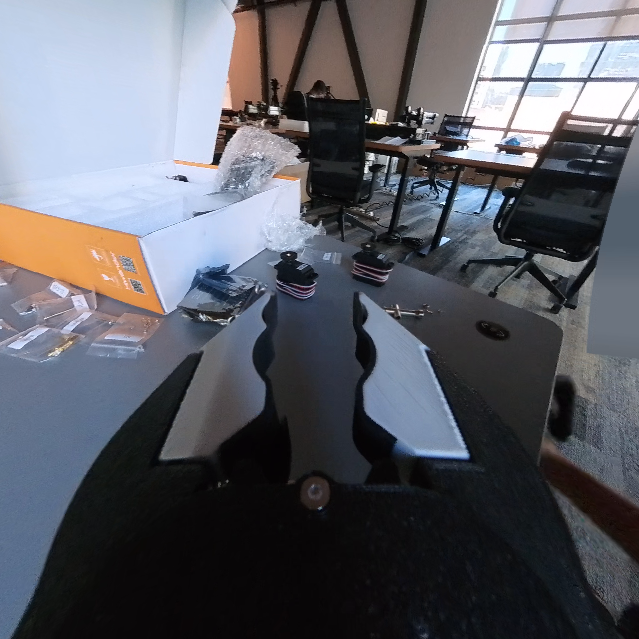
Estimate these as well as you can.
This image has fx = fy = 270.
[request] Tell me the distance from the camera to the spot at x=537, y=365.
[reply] 26.2 cm
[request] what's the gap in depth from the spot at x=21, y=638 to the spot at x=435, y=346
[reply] 23.5 cm
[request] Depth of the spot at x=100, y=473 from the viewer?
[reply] 5.8 cm
